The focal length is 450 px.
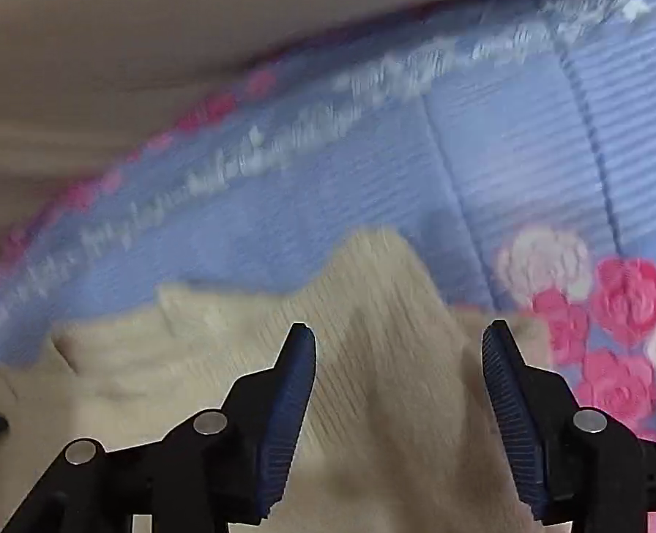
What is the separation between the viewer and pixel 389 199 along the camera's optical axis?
0.669 ft

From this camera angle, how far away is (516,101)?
0.182m

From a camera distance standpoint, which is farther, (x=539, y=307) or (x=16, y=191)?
(x=16, y=191)

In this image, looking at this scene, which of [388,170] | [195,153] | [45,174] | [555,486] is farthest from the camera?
[45,174]

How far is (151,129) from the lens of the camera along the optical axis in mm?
351

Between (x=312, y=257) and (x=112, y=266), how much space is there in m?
0.185

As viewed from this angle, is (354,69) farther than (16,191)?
No

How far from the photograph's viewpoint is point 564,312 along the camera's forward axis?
5.90 inches

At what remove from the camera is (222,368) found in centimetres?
21.4

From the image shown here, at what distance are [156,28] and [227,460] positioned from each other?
0.243 metres

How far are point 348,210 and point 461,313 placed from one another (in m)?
0.076

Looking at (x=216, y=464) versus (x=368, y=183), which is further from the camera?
(x=368, y=183)

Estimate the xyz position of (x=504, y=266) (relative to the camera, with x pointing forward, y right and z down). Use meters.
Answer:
(0.167, 0.068, 0.001)

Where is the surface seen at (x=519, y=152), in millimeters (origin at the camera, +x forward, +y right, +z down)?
(175, 81, -48)

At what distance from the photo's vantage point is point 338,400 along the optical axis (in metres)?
0.166

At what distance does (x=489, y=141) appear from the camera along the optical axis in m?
0.184

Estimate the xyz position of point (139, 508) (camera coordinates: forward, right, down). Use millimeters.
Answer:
(73, -38, 47)

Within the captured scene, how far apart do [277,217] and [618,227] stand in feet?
0.543

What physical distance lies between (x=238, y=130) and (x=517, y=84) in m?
0.185

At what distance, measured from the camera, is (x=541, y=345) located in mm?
148

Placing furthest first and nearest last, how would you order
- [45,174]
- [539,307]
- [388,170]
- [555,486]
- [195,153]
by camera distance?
[45,174] > [195,153] > [388,170] > [539,307] > [555,486]

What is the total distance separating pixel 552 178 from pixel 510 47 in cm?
7.9

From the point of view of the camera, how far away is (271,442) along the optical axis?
0.279 feet
